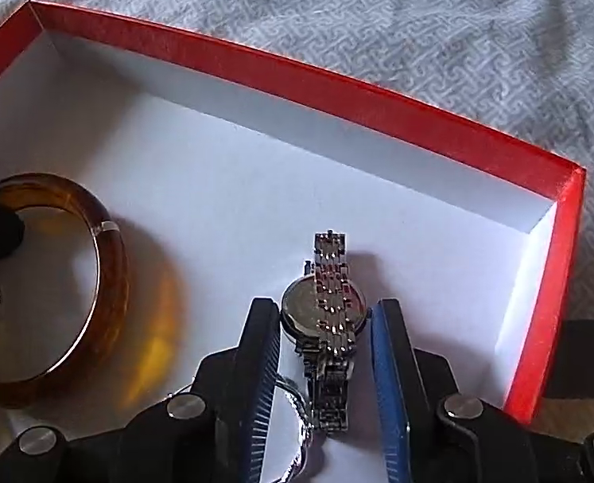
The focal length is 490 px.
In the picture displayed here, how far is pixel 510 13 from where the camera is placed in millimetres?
180

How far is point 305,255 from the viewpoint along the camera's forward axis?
14.4cm

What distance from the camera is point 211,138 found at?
0.162 meters

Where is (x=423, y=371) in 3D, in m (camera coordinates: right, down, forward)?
(0.025, 0.026, 0.093)

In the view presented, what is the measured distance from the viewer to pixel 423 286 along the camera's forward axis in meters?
0.137

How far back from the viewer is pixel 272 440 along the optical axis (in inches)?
4.88

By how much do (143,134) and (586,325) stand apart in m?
0.157

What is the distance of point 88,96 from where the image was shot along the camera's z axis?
0.571ft

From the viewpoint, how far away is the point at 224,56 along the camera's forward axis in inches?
5.39

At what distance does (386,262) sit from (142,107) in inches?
4.09

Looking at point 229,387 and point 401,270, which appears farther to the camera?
point 401,270

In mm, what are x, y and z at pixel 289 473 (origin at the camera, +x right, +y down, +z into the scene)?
(-3, 61, 119)

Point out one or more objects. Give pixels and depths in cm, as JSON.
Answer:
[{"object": "silver watch", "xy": [329, 322], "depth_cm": 12.3}]

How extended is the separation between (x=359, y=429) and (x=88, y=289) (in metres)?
0.090

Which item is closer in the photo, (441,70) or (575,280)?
(575,280)

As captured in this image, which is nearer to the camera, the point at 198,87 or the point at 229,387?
the point at 229,387

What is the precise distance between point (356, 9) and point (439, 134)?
0.090 meters

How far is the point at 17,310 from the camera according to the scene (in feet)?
0.467
